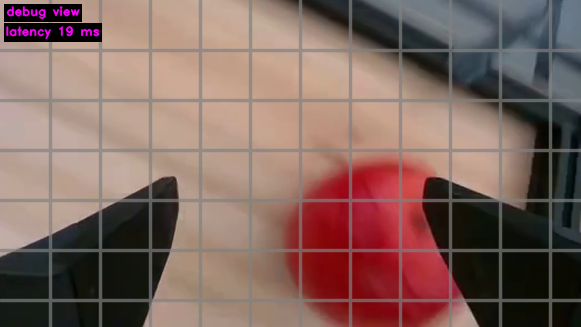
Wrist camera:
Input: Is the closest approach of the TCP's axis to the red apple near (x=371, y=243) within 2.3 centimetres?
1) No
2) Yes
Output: 1)
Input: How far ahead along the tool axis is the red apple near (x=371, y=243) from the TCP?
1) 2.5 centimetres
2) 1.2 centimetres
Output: 1)
